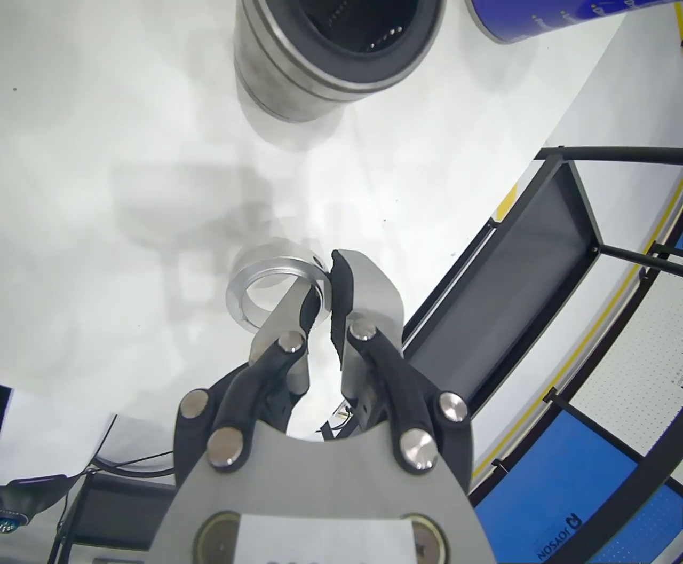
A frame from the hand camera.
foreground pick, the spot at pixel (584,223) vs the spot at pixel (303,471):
The spot at pixel (303,471).
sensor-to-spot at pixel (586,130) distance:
1024 millimeters.
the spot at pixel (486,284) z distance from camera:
533 millimeters.
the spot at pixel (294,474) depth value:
56 millimeters.
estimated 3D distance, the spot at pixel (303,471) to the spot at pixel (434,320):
517 millimeters.
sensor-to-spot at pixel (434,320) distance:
522 millimeters.
